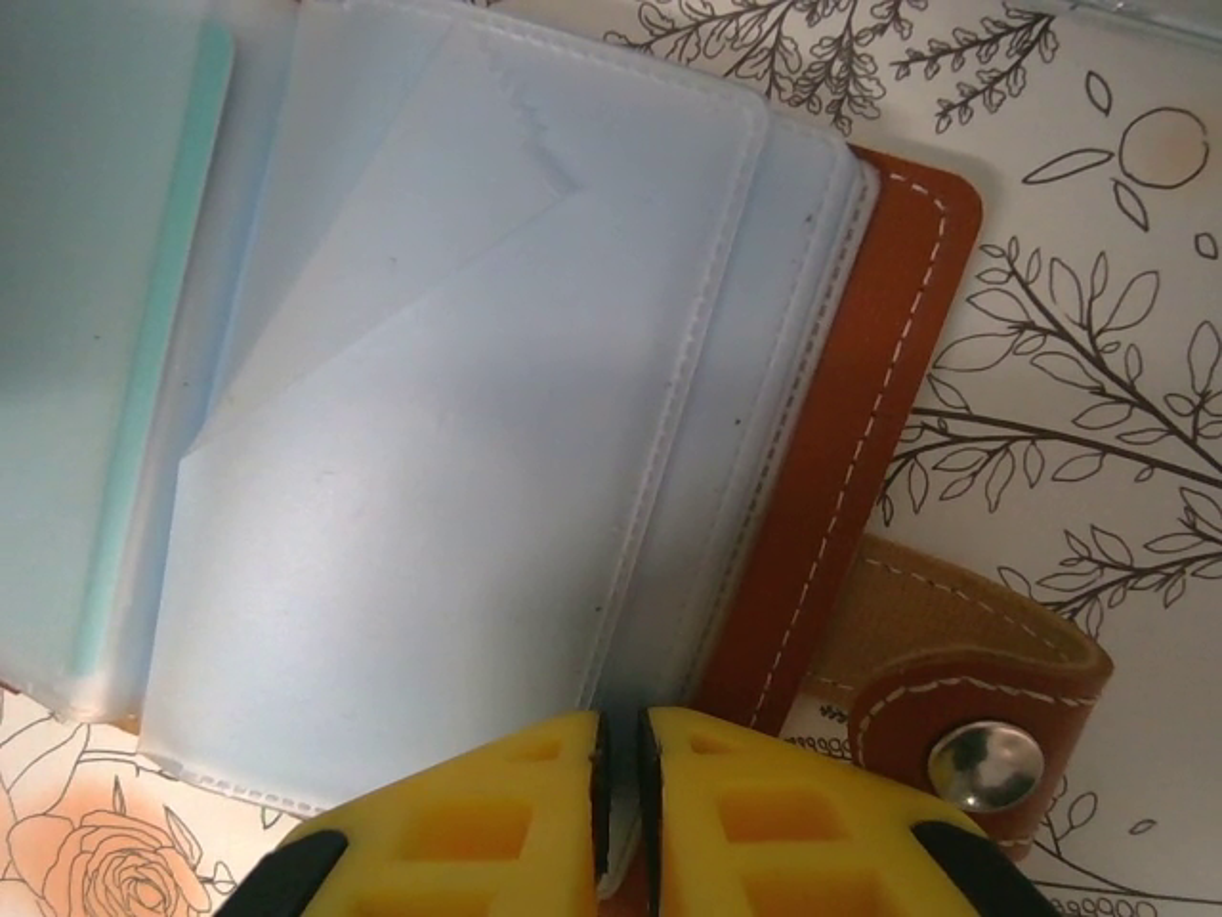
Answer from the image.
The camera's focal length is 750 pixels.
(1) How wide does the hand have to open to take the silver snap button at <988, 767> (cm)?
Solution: 1.1 cm.
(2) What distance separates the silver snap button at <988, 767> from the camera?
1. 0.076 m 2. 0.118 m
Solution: 1
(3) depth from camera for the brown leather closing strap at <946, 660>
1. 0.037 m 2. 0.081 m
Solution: 2
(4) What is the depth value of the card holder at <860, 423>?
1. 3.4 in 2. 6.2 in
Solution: 1
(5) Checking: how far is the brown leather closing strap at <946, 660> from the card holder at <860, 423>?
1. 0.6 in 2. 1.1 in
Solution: 2
